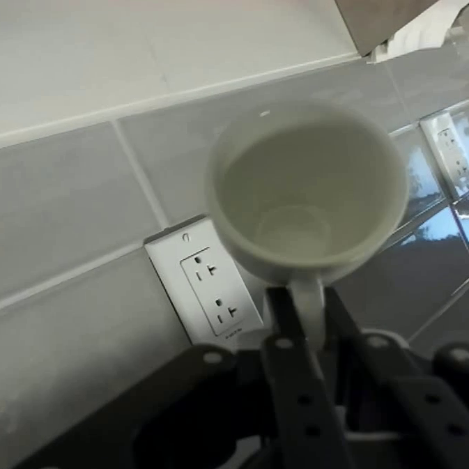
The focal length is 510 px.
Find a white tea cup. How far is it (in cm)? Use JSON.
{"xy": [299, 267], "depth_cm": 15.4}
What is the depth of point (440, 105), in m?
0.713
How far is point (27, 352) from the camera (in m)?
0.360
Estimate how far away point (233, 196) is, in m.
0.181
